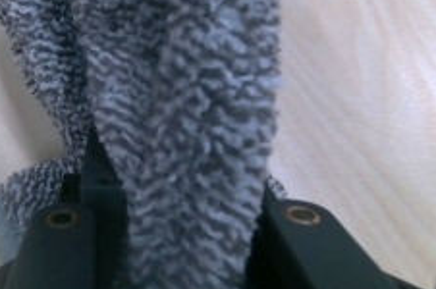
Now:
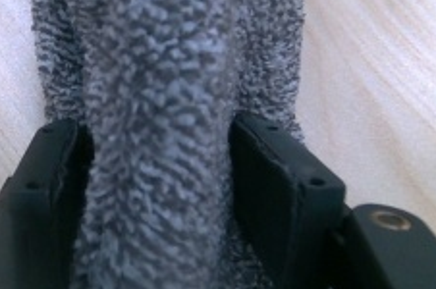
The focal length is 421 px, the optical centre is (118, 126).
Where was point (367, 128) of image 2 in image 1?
[415, 119]
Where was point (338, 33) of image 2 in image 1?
[401, 29]
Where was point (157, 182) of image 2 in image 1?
moved
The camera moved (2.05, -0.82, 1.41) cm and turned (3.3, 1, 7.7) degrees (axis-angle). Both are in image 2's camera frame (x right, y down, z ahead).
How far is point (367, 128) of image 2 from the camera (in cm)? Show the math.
Same point in image 1: (415, 119)
Lens distortion: small
Without the rotation = (415, 119) rotated by (-3.3, -1, -7.7) degrees = (402, 104)
Shift in x = 402 − 367 = 35 px
Pixels from centre = 402 − 118 = 284 px
Depth = (focal length × move right − pixels from centre × move ahead) ÷ shift = (421 × 2.05 − 284 × 1.41) ÷ 35 = (863.05 − 400.44) ÷ 35 = 462.61 ÷ 35 = 13.2 cm
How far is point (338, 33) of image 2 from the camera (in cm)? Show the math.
Same point in image 1: (401, 29)
Lens distortion: small
Without the rotation = (401, 29) rotated by (-3.3, -1, -7.7) degrees = (373, 20)
Shift in x = 373 − 338 = 35 px
Pixels from centre = 373 − 118 = 255 px
Depth = (focal length × move right − pixels from centre × move ahead) ÷ shift = (421 × 2.05 − 255 × 1.41) ÷ 35 = (863.05 − 359.55) ÷ 35 = 503.5 ÷ 35 = 14.4 cm
